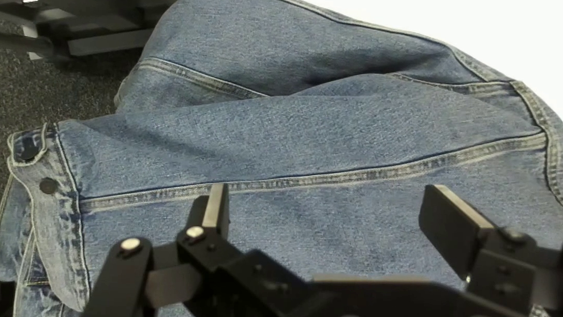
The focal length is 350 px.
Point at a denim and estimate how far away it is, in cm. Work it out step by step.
Position in the image: (319, 108)
Opposite edges: (10, 175), (548, 106)
Apparent size = √((548 − 10)² + (175 − 106)²) = 542 px
Real size ≈ 53.7 cm
Distance = focal length × real size / apparent size = 350 × 53.7 / 542 = 34.7 cm
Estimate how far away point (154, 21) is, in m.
1.038
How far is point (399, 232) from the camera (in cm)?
34.2
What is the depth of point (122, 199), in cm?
35.7
